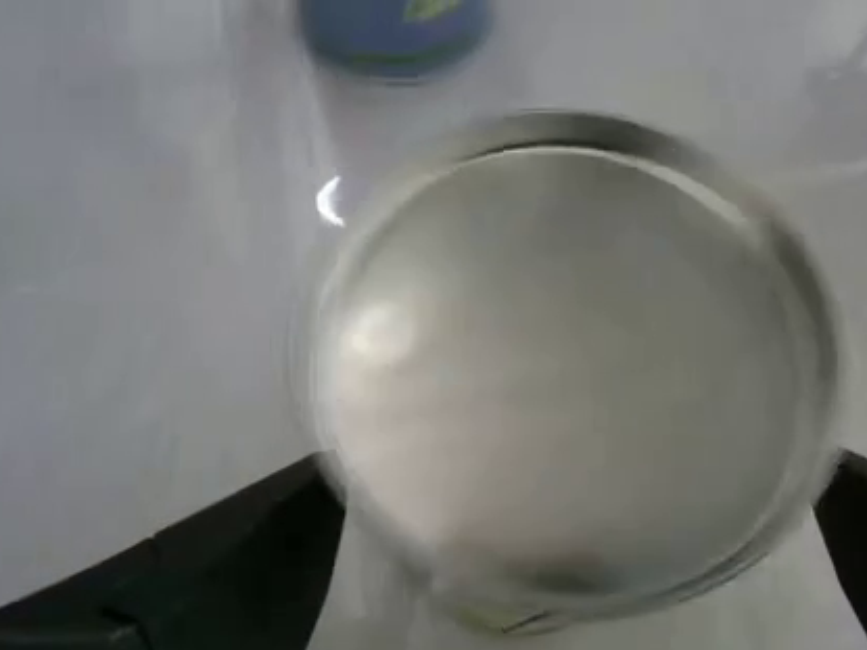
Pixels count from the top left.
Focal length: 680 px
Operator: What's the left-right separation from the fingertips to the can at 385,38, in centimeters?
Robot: Left: 5.6 cm
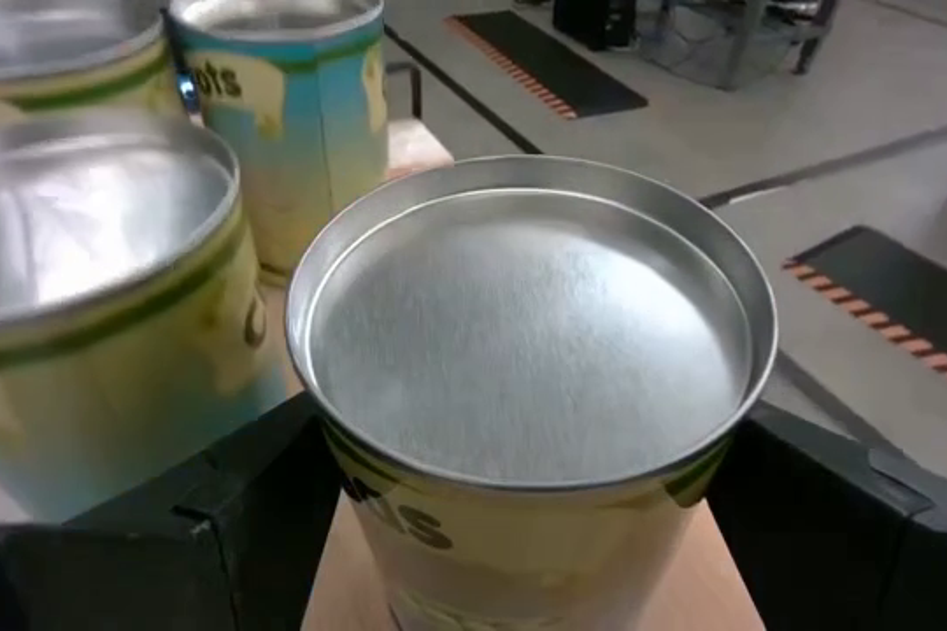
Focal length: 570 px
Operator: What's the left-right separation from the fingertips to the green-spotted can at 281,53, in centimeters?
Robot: Left: 7.0 cm
